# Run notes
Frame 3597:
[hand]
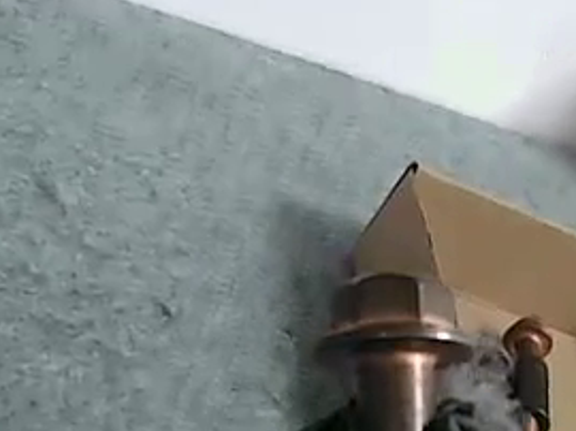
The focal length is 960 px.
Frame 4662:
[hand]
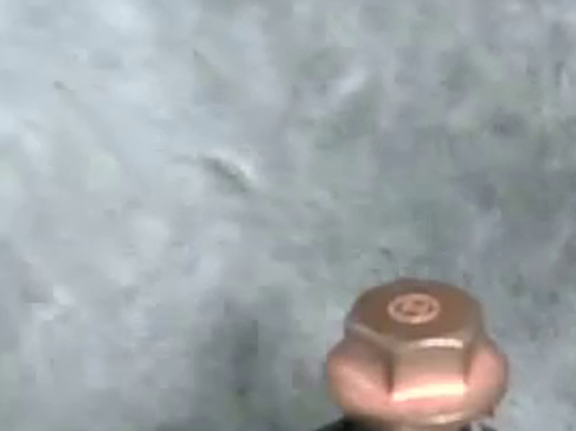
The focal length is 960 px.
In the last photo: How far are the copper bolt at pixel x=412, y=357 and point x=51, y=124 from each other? 0.091 meters.
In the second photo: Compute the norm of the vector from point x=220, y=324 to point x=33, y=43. 0.058 meters.
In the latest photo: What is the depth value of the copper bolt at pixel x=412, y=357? 0.115 meters.
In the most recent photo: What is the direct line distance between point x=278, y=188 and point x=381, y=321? 0.054 meters.
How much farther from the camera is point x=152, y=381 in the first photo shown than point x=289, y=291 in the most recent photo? 0.119 meters.
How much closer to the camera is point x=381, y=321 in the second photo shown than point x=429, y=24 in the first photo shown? 0.419 meters.
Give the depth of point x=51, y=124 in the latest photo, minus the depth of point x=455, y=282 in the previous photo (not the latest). -0.227 meters.
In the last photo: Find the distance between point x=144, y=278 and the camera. 0.178 meters.
